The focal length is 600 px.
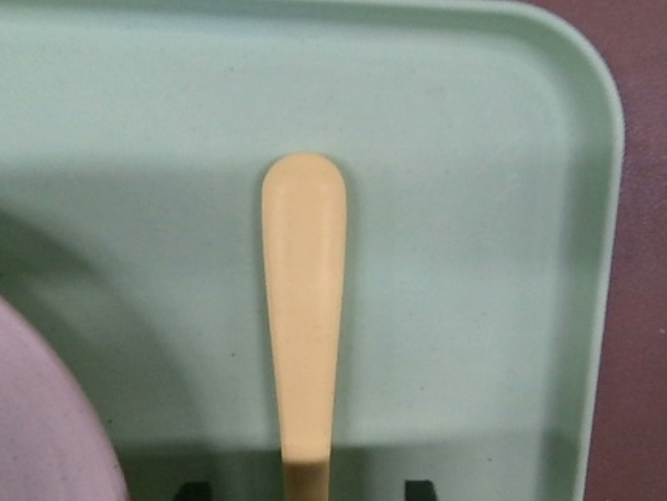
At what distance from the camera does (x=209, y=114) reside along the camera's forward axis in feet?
0.53

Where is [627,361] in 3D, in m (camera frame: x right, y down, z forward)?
(0.087, 0.033, 0.174)

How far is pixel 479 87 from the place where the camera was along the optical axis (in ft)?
0.53

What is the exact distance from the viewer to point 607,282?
156mm

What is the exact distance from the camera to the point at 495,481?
0.17 meters

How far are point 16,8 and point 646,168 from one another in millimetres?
173

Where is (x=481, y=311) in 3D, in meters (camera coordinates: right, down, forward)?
(0.041, 0.017, 0.167)

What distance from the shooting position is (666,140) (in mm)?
168

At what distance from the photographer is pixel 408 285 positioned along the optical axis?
0.17 metres

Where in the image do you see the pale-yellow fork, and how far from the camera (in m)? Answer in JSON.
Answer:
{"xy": [307, 318], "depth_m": 0.156}

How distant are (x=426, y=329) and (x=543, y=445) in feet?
0.16

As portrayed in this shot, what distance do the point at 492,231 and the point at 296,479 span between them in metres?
0.09

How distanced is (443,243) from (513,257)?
0.02 meters

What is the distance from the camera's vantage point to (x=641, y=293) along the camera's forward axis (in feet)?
0.56

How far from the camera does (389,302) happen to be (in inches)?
6.55
